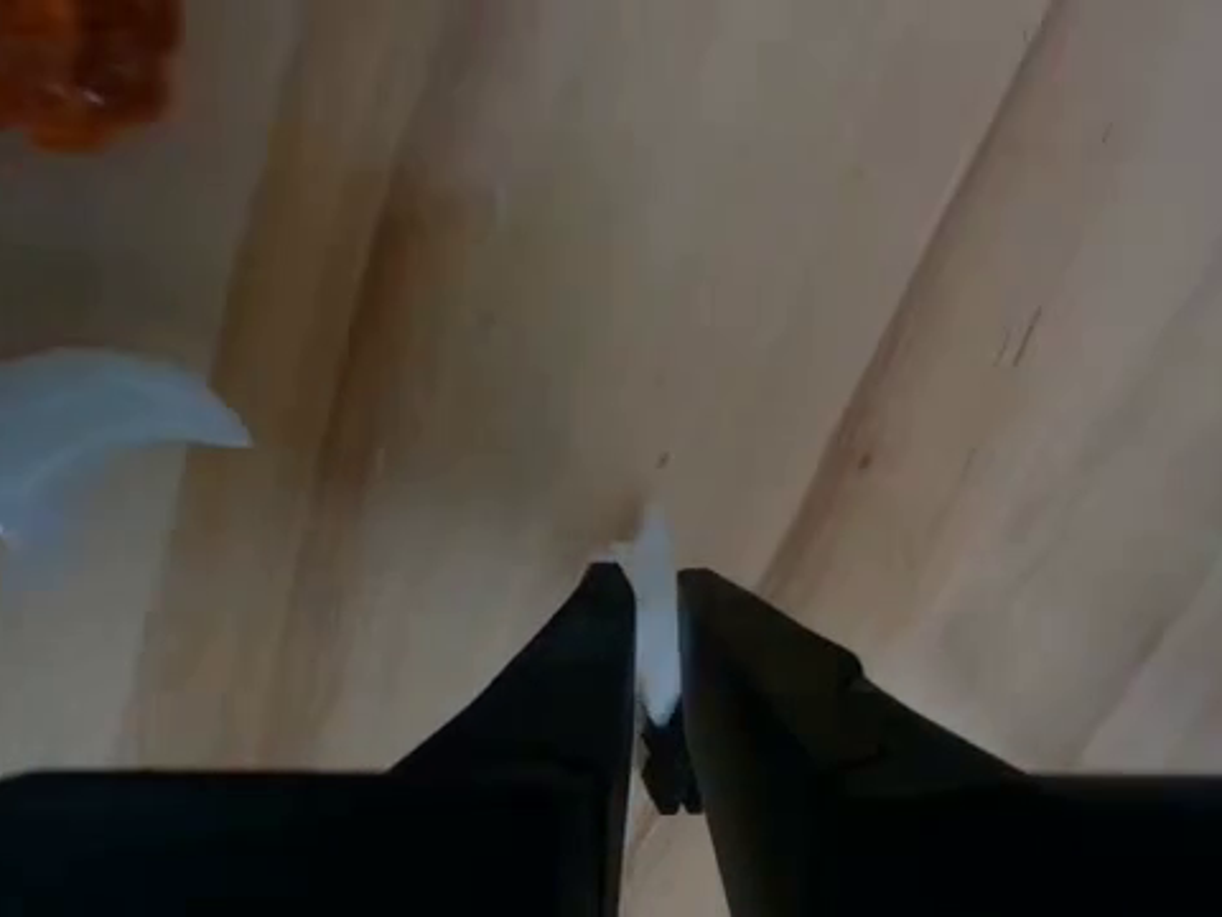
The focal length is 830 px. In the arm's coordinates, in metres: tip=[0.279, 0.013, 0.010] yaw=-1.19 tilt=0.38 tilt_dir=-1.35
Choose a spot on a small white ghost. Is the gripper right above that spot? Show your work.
Small white ghost: at (1, 431)
Where the gripper would land: (616, 540)
Gap right in the image ~ -0.074 m
Gap up in the image ~ 0.030 m
Image right, in the arm's axes = (cos(yaw), sin(yaw)) = (cos(-1.19), sin(-1.19)) = (0.372, -0.928)
Image up, in the arm's axes = (-sin(yaw), cos(yaw)) = (0.928, 0.372)
Move = gap right * image right + gap up * image up = -0.074 * (0.372, -0.928) + 0.030 * (0.928, 0.372) = (0.000, 0.080) m
Target = tip + move = (0.279, 0.013) + (0.000, 0.080) = (0.279, 0.093) m
Length of the move = sqrt(0.000**2 + 0.080**2) = 0.080 m
Lined up (within 0.02 m)? 0.080 >= 0.02, so no
